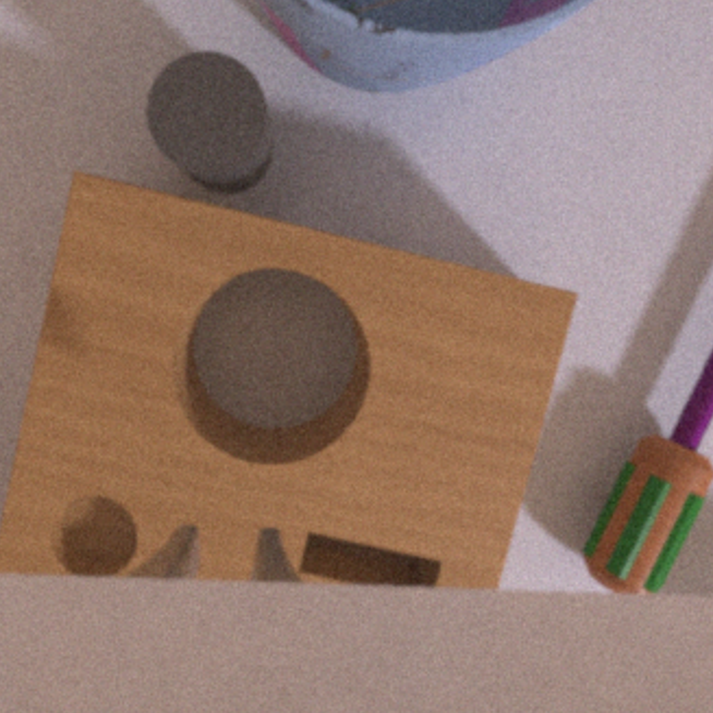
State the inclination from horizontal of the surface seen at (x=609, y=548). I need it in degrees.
68

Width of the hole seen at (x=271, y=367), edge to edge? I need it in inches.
1.8

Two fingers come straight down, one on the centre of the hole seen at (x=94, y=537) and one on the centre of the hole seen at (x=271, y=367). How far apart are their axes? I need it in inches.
2.3

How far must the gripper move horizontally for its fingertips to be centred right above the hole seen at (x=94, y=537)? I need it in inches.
1.4

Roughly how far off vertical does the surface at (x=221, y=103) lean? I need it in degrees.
90

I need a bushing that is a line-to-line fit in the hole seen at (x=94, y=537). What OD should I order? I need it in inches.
0.8

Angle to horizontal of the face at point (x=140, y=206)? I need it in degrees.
0

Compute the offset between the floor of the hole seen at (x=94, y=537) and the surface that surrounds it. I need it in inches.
0.3

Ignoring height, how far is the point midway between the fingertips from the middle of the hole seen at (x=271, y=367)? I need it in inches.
1.2

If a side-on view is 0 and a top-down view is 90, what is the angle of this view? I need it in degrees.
81

